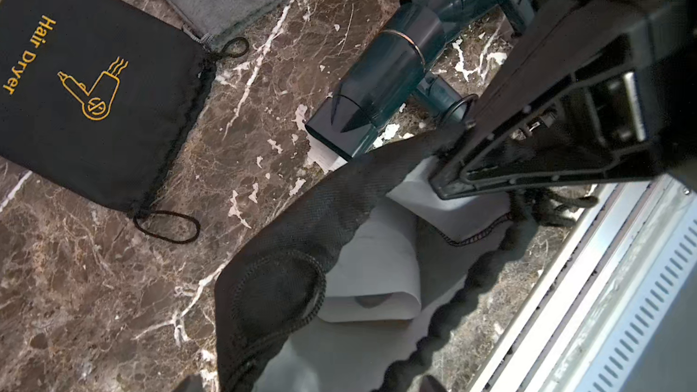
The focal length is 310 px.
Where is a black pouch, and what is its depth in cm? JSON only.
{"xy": [80, 90], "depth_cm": 33.9}
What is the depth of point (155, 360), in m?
0.320
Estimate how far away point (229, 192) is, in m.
0.344
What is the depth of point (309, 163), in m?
0.352
